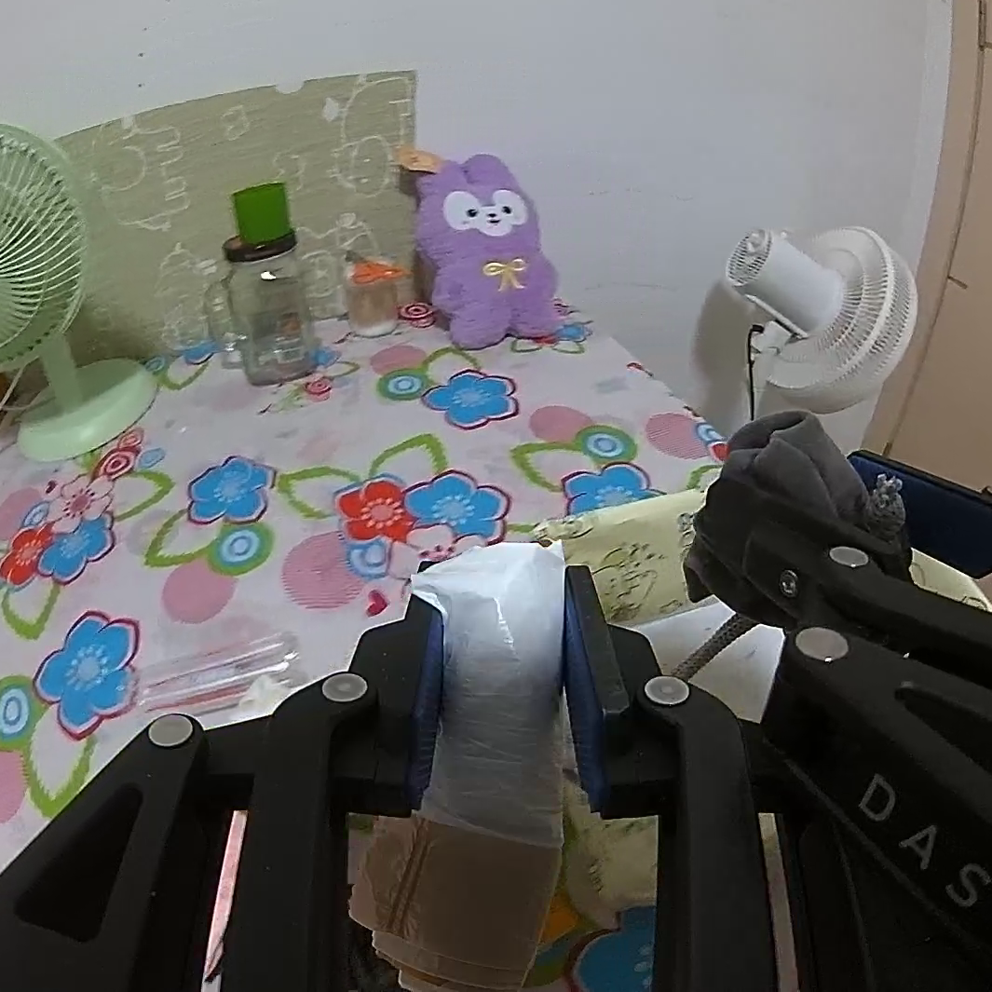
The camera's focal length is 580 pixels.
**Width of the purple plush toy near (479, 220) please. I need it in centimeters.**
11.6 centimetres

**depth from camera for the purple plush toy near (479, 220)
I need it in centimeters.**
56.2 centimetres

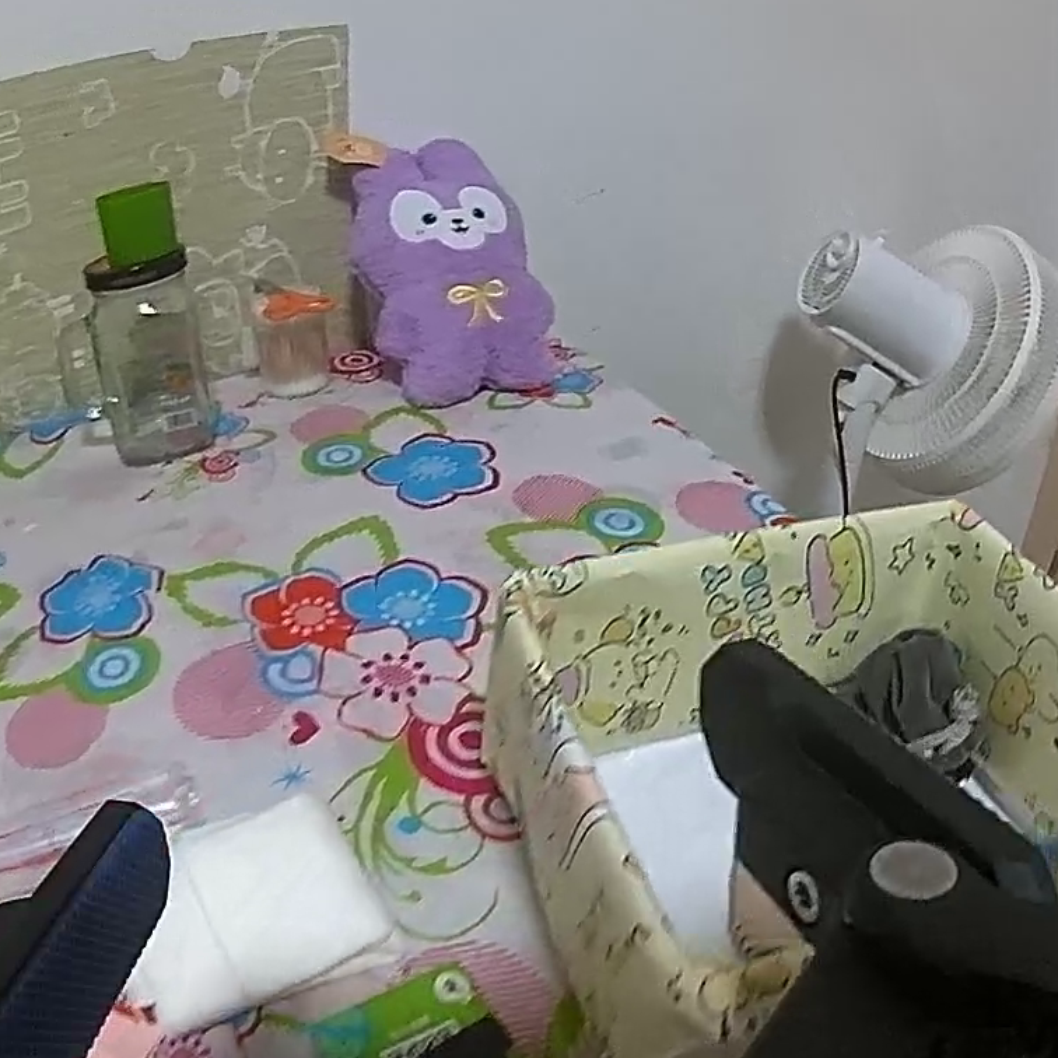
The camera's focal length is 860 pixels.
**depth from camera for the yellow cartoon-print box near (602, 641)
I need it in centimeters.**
29.3 centimetres

